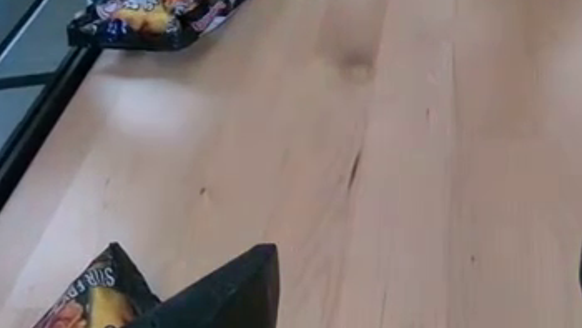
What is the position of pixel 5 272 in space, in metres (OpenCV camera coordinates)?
(-0.156, 0.061, 0.323)

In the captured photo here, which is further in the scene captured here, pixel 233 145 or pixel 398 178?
pixel 233 145

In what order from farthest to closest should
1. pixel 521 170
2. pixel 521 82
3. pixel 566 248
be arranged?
pixel 521 82
pixel 521 170
pixel 566 248

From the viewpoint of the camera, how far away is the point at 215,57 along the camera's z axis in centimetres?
39.6

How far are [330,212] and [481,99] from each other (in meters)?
0.105

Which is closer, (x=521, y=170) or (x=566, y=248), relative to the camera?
(x=566, y=248)

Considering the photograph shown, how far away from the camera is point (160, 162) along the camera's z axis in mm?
341

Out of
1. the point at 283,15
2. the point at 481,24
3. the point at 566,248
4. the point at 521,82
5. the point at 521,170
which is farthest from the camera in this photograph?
the point at 283,15

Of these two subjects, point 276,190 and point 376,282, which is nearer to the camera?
point 376,282

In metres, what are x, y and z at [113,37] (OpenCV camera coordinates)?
(-0.125, -0.091, 0.415)

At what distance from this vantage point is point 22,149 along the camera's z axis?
1.284 feet

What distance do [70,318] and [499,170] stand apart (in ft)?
0.662

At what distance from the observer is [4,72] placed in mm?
2138

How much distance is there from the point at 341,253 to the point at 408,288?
38 mm

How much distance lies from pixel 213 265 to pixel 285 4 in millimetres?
222

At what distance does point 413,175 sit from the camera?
26.9 centimetres

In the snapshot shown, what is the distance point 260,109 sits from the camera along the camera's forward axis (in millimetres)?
343

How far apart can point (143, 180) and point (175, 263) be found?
7.1cm

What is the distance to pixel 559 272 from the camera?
21.0cm

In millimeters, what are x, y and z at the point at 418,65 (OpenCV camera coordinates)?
(78, -59, 320)

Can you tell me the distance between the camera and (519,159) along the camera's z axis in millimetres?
253

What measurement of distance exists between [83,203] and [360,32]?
0.666ft

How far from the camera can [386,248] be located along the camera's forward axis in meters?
0.247
